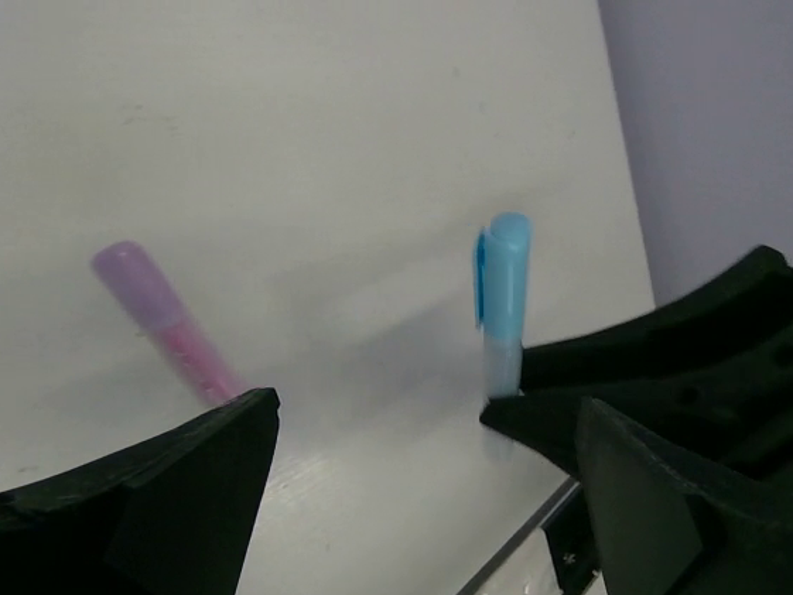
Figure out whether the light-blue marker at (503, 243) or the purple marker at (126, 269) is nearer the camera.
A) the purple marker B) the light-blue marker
B)
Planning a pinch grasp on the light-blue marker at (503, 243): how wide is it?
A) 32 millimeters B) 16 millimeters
B)
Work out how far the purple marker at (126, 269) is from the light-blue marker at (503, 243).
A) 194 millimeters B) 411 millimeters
A)
